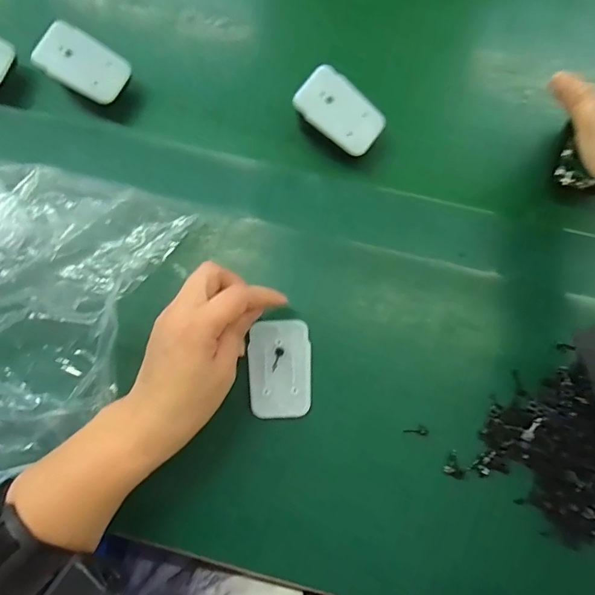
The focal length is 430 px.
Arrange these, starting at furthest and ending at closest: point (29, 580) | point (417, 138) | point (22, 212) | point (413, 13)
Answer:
point (417, 138) > point (413, 13) > point (22, 212) > point (29, 580)

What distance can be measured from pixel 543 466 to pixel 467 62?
614 millimetres

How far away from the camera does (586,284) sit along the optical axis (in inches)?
13.74

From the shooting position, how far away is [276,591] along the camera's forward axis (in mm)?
313

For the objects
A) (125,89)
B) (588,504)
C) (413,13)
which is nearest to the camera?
(588,504)

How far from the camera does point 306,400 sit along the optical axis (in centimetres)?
31.6

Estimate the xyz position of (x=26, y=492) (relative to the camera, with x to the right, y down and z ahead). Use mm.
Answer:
(-158, 114, 252)

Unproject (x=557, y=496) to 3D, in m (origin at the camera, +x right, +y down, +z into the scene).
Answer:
(0.176, 0.134, 0.292)

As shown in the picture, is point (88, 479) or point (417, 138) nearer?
point (88, 479)

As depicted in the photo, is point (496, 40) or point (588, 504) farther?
point (496, 40)

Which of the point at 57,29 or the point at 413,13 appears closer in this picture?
the point at 57,29

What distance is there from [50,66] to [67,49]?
2.0cm

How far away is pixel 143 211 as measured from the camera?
342mm

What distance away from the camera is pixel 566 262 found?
0.351 meters

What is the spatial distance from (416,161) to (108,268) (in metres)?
0.589

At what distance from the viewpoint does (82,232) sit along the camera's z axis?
0.343 metres

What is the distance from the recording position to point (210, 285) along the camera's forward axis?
288mm

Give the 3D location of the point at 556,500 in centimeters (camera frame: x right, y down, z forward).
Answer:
(17.5, 13.7, 29.1)

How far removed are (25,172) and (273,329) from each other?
227mm

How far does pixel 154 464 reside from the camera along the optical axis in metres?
0.265

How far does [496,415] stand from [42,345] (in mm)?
337

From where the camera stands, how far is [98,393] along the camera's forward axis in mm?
305

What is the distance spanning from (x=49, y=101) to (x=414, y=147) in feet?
1.848
